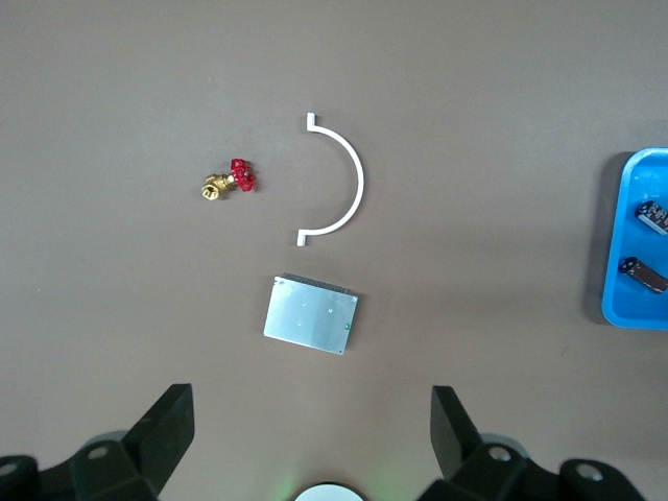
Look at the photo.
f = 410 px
To fit around the grey box, the fingers should spread 13 cm.
The straight-line distance between the dark electrolytic capacitor located at (631, 266) and the grey box located at (311, 312) is 48 cm.
From the lens, the dark electrolytic capacitor located at (631, 266) is about 59 cm away.
